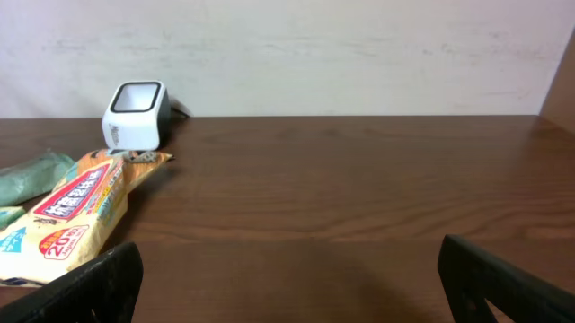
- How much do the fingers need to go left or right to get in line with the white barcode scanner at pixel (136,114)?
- left 24 cm
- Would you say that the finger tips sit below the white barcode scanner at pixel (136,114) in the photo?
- yes
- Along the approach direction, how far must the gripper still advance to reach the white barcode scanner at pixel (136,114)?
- 38 cm
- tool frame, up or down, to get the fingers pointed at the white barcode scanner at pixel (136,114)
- down
